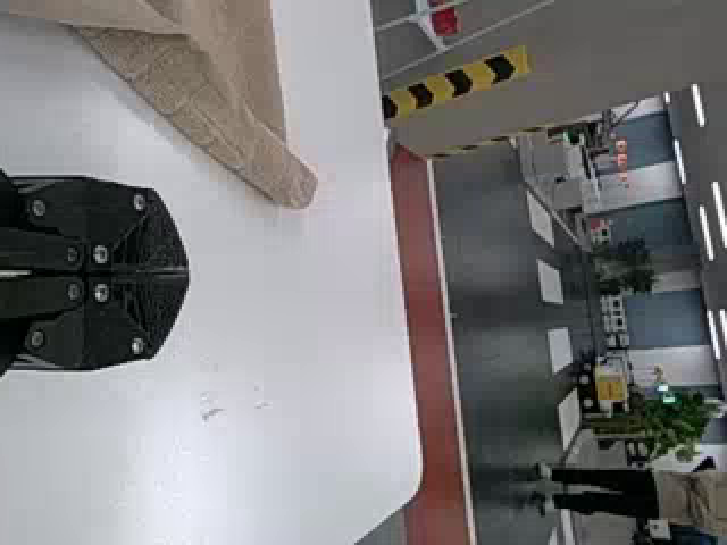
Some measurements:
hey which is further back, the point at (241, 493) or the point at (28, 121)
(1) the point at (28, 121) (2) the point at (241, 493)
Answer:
2
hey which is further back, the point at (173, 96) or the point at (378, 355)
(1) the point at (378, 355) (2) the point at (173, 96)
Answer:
1
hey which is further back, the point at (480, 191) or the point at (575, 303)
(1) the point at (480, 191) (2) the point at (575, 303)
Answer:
2
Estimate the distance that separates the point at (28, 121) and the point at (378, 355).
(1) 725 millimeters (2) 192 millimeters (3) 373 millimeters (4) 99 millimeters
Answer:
3
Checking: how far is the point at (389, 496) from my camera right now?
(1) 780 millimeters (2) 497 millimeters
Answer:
2
